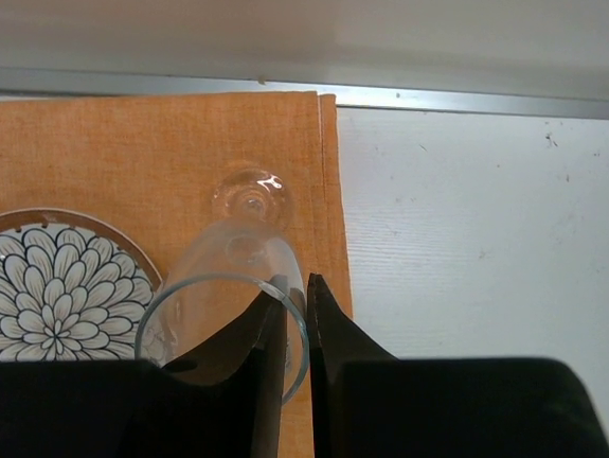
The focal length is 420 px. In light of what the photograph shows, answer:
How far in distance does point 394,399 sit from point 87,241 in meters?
0.359

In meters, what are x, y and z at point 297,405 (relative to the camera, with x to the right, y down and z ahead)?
(-0.001, 0.020, 0.048)

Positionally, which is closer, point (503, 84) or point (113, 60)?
point (113, 60)

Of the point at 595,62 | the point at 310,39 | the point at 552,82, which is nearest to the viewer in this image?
the point at 310,39

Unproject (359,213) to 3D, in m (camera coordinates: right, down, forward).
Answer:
(0.051, -0.014, 0.389)

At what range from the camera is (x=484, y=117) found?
16.06 inches

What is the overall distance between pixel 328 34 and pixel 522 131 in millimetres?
223

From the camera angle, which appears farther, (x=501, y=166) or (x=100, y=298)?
(x=501, y=166)

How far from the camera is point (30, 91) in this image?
1.200ft

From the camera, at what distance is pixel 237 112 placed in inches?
14.30

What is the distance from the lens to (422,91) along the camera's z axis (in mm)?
403

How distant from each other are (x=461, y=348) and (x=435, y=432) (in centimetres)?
39.6

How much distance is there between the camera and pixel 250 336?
0.287ft

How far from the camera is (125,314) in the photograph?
1.147 feet

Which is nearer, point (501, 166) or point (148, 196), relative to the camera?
point (148, 196)

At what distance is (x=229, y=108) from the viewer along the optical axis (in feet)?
1.192

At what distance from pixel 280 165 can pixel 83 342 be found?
22.0 cm

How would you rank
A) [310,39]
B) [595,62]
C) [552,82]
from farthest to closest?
[552,82]
[595,62]
[310,39]

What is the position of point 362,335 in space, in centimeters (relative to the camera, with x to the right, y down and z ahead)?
(1.2, 2.2, 8.5)

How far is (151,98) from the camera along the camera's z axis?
36.3 centimetres

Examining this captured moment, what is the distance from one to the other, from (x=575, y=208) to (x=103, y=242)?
1.441ft

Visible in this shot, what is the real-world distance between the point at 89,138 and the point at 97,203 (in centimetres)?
5.6

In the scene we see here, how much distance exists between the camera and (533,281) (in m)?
0.399
